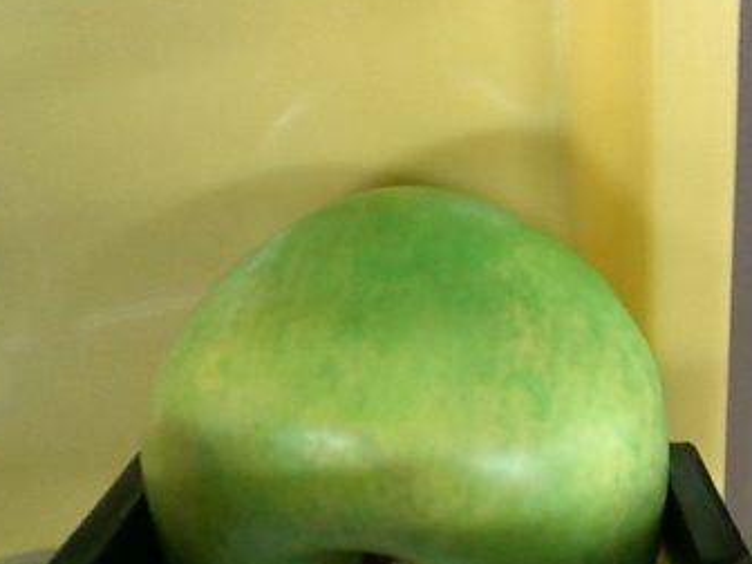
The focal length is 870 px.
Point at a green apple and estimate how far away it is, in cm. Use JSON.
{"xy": [408, 446], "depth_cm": 10.9}
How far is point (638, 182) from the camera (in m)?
0.14
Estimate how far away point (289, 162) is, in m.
0.16
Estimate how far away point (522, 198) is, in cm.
16.6
